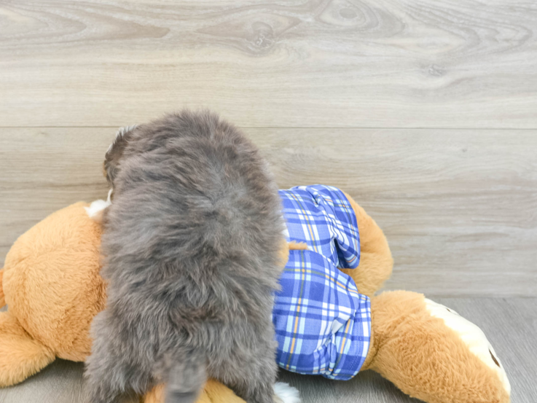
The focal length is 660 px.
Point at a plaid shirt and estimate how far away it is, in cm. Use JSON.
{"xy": [320, 287], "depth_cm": 63.2}
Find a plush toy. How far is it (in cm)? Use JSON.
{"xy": [302, 321], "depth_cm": 62.7}
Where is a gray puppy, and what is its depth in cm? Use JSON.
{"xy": [183, 280], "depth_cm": 54.8}
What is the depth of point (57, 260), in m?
0.678
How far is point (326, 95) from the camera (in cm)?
75.1
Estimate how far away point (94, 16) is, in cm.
72.8
